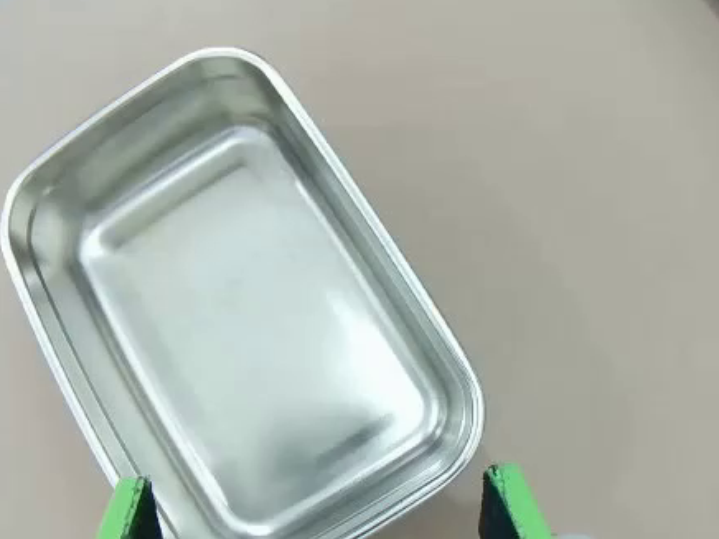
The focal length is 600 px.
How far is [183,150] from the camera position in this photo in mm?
265

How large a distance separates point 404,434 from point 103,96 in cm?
22.6

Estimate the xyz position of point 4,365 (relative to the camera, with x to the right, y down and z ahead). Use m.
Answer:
(-0.176, 0.044, 0.258)

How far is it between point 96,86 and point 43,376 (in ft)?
0.50

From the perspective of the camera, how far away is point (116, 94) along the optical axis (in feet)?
0.94

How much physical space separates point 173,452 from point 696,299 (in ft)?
0.82

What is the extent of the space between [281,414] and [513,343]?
0.344 ft

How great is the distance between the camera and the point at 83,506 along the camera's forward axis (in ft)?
0.80

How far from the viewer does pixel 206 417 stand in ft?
0.82

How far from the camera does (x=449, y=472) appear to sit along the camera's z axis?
0.20m

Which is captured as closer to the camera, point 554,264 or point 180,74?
point 180,74

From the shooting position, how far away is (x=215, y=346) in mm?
255

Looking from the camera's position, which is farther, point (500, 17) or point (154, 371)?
point (500, 17)

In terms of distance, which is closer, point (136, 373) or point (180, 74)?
point (180, 74)

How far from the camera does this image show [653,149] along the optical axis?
26.8 cm

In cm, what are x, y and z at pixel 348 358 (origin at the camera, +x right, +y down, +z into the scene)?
(-0.4, 3.8, 25.1)

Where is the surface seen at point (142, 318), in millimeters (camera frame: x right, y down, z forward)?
(-98, 21, 259)

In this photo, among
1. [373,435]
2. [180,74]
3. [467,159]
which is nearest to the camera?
[180,74]

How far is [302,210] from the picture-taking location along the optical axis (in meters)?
0.26

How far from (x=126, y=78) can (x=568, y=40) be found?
0.23 m

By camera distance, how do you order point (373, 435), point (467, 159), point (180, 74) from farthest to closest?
point (467, 159), point (373, 435), point (180, 74)

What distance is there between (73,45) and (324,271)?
196 mm

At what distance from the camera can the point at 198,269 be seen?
0.860 ft
